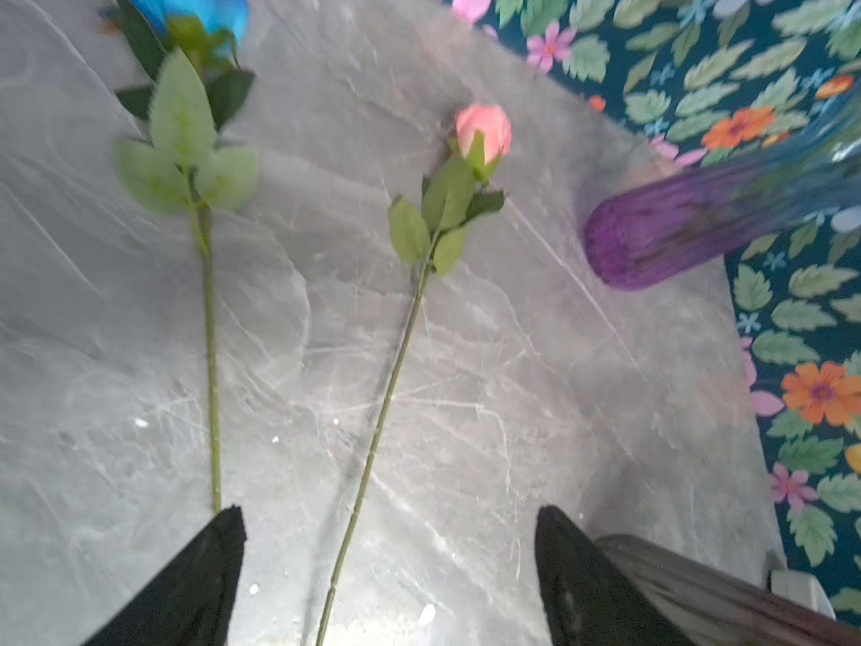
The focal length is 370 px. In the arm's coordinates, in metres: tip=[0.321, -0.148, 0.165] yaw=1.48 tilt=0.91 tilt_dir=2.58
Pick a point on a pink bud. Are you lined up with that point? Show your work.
Pink bud: at (489, 129)
Going straight down, the gripper lands at: (260, 486)
Error right in the picture ~ 0.147 m
Error up in the picture ~ 0.257 m
Picture right, in the arm's axes = (cos(yaw), sin(yaw)) = (cos(1.48), sin(1.48)) = (0.091, 0.996)
Picture up, in the arm's axes = (-sin(yaw), cos(yaw)) = (-0.996, 0.091)
Move = error right * picture right + error up * picture up = 0.147 * (0.091, 0.996) + 0.257 * (-0.996, 0.091) = (-0.243, 0.170) m
Target = tip + move = (0.321, -0.148) + (-0.243, 0.170) = (0.078, 0.022) m
Distance to move = sqrt((-0.243)**2 + 0.170**2) = 0.297 m
Lined up (within 0.02 m)? 0.297 >= 0.02, so no
